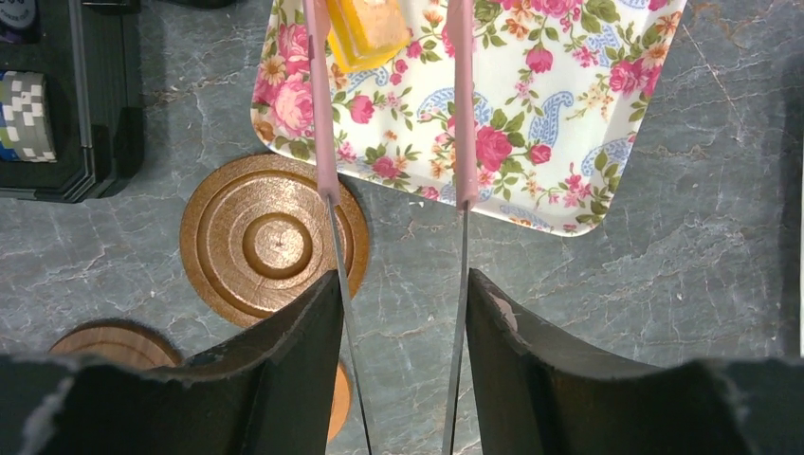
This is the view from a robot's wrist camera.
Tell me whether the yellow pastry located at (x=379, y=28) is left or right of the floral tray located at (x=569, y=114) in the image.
left
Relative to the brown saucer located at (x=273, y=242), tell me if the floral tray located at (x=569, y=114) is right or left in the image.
right
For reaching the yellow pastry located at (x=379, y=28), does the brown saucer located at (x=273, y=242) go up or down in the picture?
up
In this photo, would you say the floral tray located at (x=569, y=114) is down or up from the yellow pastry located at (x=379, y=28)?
down
